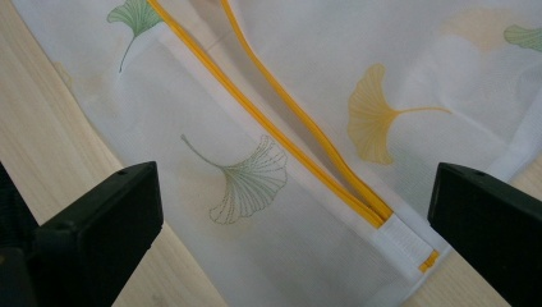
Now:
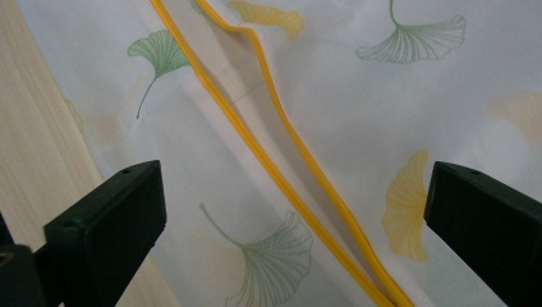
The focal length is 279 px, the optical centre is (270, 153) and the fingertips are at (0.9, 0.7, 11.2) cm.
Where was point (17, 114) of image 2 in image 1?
[12, 84]
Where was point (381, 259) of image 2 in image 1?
[352, 167]
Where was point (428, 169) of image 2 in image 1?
[386, 82]
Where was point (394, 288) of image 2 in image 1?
[367, 192]
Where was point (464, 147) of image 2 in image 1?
[419, 62]
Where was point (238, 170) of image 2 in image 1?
[213, 105]
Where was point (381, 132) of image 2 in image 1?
[340, 55]
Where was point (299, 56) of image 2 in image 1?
[261, 2]
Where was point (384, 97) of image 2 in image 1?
[340, 26]
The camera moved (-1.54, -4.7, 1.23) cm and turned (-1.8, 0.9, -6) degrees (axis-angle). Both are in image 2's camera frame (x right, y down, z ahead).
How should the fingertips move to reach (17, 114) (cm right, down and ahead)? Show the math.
Same point in image 1: (12, 84)
Lens distortion: small
Corrected for the turn = (12, 84) rotated by (1.8, -0.9, 6) degrees = (10, 46)
Disparity in y = 46 - 114 = -68 px
Pixels from centre = 46 - 153 = -107 px
Depth = (focal length * move down - pixels from centre * move ahead) / disparity = (279 * (-4.7) - (-107) * 1.23) / (-68) = (-1311.3 - (-131.61)) / (-68) = -1179.69 / (-68) = 17.3 cm
Right of the camera ~ -15.9 cm
Down from the camera ~ -2.4 cm
Offset = (right, down, depth) - fingertips = (-15.9, -2.4, 17.3) - (0.9, 0.7, 11.2) = (-16.8, -3.1, 6.1) cm
Would closing now pinch that exact spot? no
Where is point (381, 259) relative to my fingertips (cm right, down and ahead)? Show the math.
Same point in image 1: (352, 167)
Lens distortion: small
Corrected for the turn = (352, 167) rotated by (1.8, -0.9, 6) degrees = (346, 166)
Disparity in y = 166 - 259 = -93 px
Pixels from centre = 166 - 153 = 13 px
Depth = (focal length * move down - pixels from centre * move ahead) / disparity = (279 * (-4.7) - 13 * 1.23) / (-93) = (-1311.3 - 15.99) / (-93) = -1327.29 / (-93) = 14.3 cm
Right of the camera = (x - centre x) * depth / focal length = (381 - 270) * 14.3 / 279 = 5.7 cm
Down from the camera = (y - centre y) * depth / focal length = (259 - 153) * 14.3 / 279 = 5.4 cm
Offset = (right, down, depth) - fingertips = (5.7, 5.4, 14.3) - (0.9, 0.7, 11.2) = (4.8, 4.7, 3.1) cm
Would closing now pinch that exact spot? no
